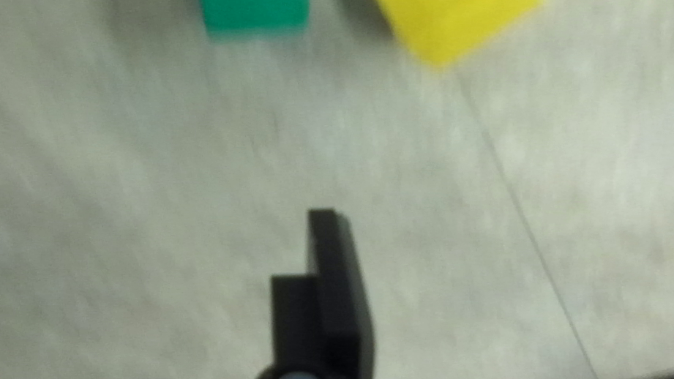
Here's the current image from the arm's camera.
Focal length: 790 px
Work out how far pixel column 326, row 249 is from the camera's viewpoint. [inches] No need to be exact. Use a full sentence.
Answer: The depth of pixel column 326, row 249 is 5 inches.
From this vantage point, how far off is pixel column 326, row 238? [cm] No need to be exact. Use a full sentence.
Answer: The camera sees pixel column 326, row 238 at a depth of 14 centimeters.
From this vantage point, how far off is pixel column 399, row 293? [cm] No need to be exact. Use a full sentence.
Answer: From where the picture was taken, pixel column 399, row 293 is about 36 centimeters away.
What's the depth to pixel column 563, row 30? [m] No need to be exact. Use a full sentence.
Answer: In this image, the depth of pixel column 563, row 30 is roughly 0.28 meters.
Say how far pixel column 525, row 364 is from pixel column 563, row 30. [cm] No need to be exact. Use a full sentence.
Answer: Pixel column 525, row 364 and pixel column 563, row 30 sit about 18 centimeters from each other.
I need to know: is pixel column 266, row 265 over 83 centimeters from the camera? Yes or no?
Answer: no
